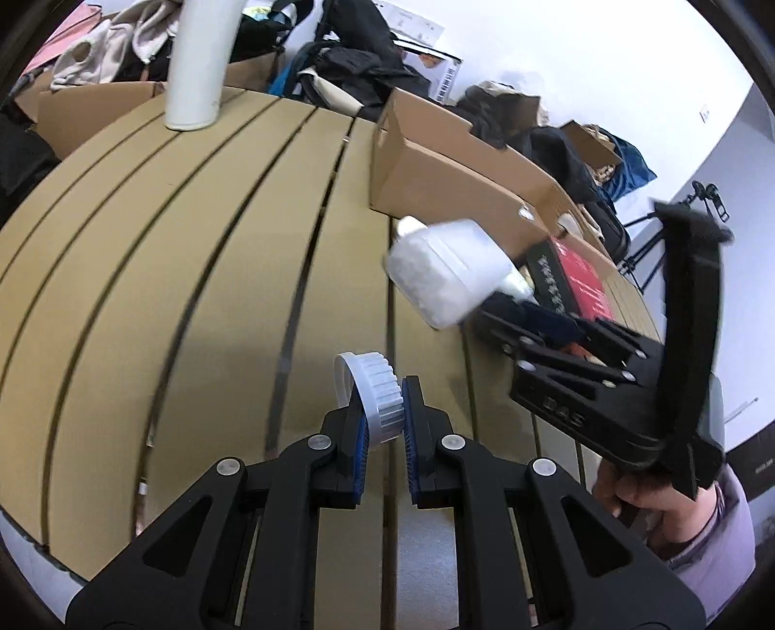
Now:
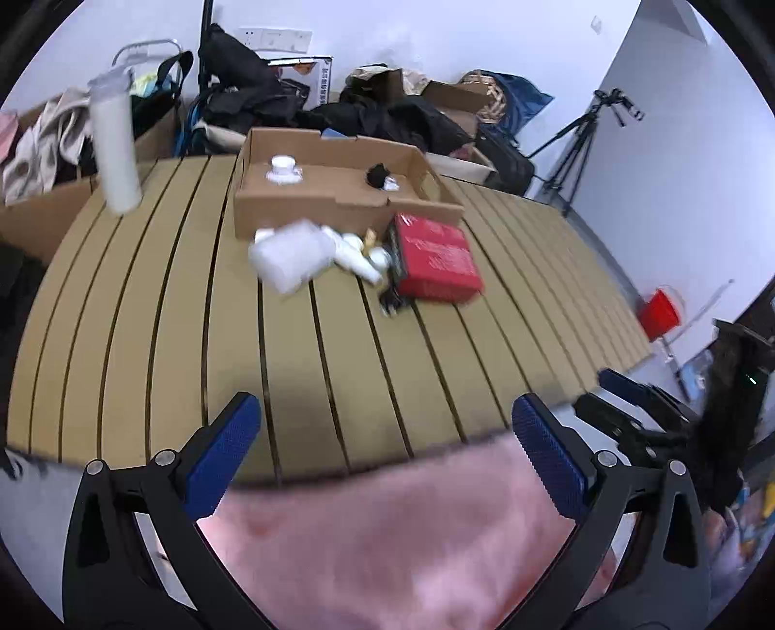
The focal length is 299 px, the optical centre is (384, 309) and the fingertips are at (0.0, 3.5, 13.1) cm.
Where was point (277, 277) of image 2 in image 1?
[434, 290]
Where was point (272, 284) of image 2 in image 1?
[417, 299]
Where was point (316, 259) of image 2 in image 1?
[490, 285]
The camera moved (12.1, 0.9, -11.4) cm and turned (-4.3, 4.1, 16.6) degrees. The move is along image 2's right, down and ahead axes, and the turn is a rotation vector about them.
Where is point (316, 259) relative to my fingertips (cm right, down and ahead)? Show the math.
In image 1: (490, 285)
Lens distortion: small
Without the rotation = (490, 285) rotated by (4.3, -4.1, -16.6) degrees = (454, 237)
Disparity in x = 454 − 316 = 138 px
Pixels from centre = 454 − 384 = 70 px
Depth = (focal length × move right − pixels from centre × move ahead) / disparity = (299 × 12.1 − 70 × (-11.4)) / 138 = (3617.9 − (-798)) / 138 = 4415.9 / 138 = 32.0 cm
Right of the camera ≈ -7.6 cm
Down from the camera ≈ -5.5 cm
Offset = (right, down, depth) − fingertips = (-7.6, -5.5, 32.0) − (0.0, 3.5, 13.1) = (-7.6, -9.0, 18.9) cm
If I closed now, would that point be between the fingertips? no
